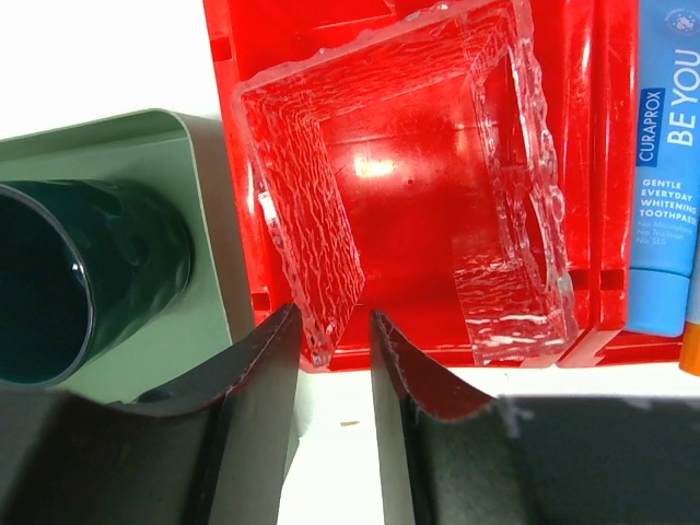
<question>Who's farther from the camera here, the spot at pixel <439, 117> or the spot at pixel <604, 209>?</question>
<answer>the spot at pixel <439, 117></answer>
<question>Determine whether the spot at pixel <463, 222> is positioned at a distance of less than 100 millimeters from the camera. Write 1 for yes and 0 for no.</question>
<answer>0</answer>
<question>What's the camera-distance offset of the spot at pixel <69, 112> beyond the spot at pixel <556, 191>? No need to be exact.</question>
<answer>121 millimeters</answer>
